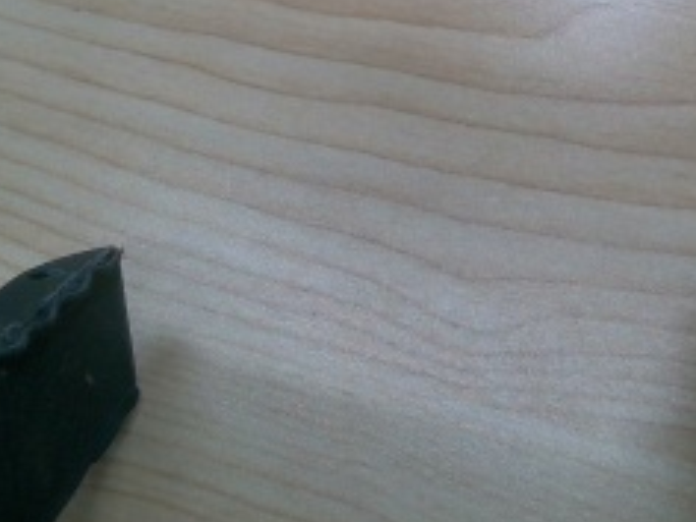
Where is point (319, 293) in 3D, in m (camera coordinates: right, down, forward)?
(-0.004, 0.005, 0.104)

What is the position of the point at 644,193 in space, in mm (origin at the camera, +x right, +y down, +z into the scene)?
(52, -12, 108)

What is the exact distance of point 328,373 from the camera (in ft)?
0.324

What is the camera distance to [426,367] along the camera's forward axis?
0.098 meters

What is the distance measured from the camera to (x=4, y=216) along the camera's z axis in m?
0.113

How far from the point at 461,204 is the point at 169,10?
0.073 metres

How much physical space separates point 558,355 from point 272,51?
7.8 cm

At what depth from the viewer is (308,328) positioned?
10.2 cm

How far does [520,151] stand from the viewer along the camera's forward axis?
113mm

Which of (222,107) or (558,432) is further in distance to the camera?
(222,107)

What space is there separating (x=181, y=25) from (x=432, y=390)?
0.288 ft

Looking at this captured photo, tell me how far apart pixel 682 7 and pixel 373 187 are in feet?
0.250

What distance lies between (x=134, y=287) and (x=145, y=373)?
0.015m

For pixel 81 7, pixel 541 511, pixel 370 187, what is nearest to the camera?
pixel 541 511

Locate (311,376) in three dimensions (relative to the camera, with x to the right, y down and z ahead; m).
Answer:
(-0.005, 0.017, 0.099)

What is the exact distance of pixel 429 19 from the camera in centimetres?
12.6

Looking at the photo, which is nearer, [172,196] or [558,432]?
[558,432]

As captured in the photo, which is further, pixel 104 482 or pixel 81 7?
pixel 81 7

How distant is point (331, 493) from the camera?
9.2 cm

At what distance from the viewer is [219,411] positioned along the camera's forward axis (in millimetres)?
98

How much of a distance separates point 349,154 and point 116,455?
61mm

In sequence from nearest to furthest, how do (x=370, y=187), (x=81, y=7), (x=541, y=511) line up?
(x=541, y=511), (x=370, y=187), (x=81, y=7)

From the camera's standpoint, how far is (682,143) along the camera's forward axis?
11.1 centimetres
